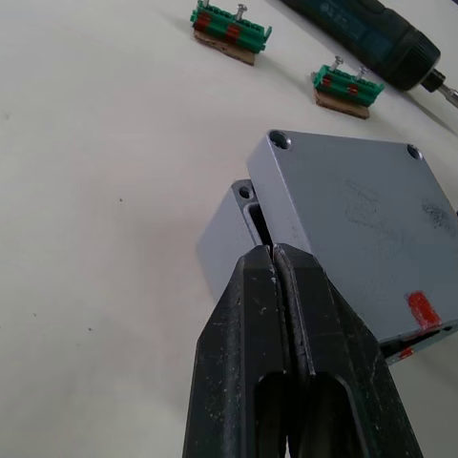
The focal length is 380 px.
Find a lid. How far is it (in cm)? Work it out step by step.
Location: (369, 234)
Endpoints: (311, 134), (425, 332)
Apparent size = sqrt((425 - 311)**2 + (332 - 134)**2) = 228 px
Actual size ~ 7.0 cm
Distance = focal length * actual size / apparent size = 380 * 7.0 / 228 = 11.7 cm
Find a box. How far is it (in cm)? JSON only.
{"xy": [228, 234], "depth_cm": 12.4}
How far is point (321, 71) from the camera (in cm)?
24.4
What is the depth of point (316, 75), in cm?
24.7
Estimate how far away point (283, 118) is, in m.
0.227
